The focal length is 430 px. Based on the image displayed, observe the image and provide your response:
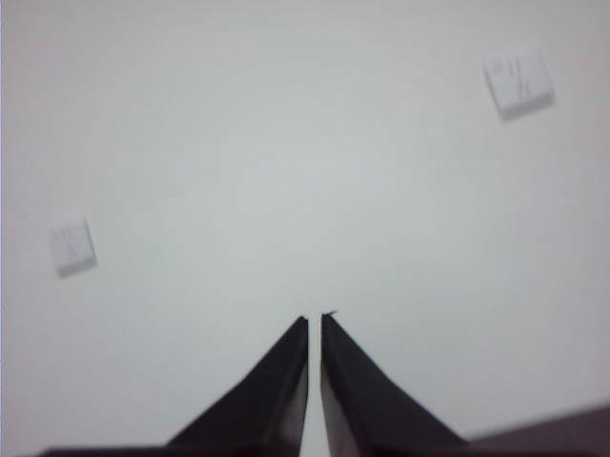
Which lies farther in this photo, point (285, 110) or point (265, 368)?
point (285, 110)

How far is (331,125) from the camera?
0.71 meters

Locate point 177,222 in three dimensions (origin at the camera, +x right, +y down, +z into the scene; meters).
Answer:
(-0.233, -0.008, 0.745)

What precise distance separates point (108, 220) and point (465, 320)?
2.057 ft

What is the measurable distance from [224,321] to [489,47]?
1.997ft

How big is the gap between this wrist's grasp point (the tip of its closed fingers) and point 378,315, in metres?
0.57

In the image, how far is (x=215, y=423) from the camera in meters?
0.07

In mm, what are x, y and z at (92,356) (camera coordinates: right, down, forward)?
(-384, 227, 756)

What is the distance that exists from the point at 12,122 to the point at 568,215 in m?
0.98

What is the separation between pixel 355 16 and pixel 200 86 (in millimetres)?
289

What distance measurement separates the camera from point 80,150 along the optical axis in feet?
2.60

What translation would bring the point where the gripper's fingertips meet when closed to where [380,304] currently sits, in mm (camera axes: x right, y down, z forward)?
(106, 92, 553)

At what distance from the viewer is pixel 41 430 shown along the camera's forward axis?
76.2cm

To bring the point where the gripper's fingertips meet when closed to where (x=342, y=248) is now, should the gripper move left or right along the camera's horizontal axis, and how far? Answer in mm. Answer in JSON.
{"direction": "right", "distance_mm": 47}

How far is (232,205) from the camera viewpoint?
2.389 ft

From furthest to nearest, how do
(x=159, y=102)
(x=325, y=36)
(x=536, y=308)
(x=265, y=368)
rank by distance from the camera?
(x=159, y=102), (x=325, y=36), (x=536, y=308), (x=265, y=368)

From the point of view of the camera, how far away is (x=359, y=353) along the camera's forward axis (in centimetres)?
9.7

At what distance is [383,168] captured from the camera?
0.69m

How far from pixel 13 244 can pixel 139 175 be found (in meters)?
0.28

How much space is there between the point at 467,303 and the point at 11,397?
0.81 metres

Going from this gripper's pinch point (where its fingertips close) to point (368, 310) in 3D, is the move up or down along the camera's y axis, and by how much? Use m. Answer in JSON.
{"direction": "down", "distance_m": 0.103}

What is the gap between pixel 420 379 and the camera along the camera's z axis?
66.2 centimetres

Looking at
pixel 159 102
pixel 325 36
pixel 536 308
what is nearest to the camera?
pixel 536 308

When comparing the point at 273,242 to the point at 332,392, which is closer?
the point at 332,392

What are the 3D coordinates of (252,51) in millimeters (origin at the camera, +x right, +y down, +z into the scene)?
(-104, -302, 742)

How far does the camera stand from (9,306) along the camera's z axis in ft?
2.60

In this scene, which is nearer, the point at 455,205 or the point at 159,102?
the point at 455,205
